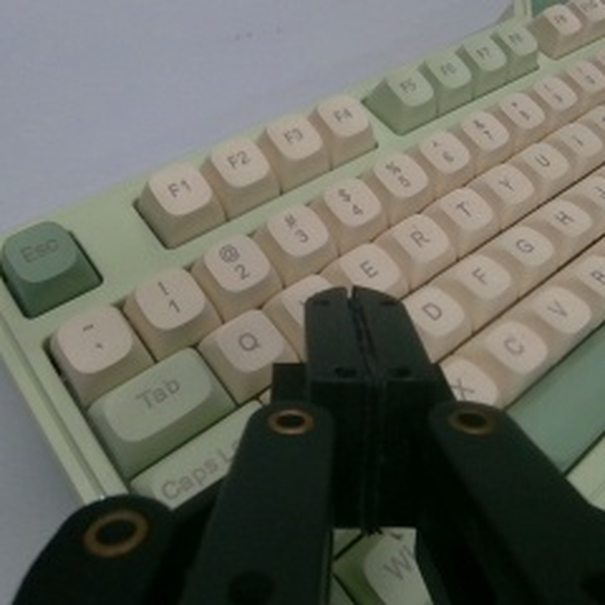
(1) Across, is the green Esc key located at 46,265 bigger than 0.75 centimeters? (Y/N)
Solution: Y
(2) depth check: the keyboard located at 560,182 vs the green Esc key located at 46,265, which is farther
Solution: The keyboard is further.
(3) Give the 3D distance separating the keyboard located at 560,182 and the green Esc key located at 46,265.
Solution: Straight line: 6.0 inches.
